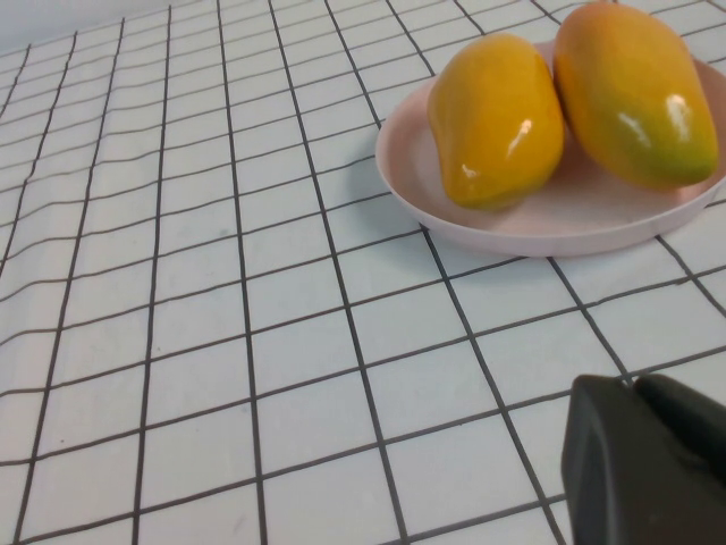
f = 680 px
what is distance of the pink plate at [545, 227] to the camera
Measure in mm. The pink plate at [545, 227] sits about 332mm away.
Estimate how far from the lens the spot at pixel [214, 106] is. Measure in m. 0.510m from the camera.
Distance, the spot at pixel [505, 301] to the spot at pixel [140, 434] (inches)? Close to 6.6in.
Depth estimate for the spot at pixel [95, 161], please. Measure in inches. Approximately 19.0in.
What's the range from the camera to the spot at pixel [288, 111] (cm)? It's 47.9cm away.
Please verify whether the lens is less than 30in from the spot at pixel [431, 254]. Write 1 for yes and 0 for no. 1
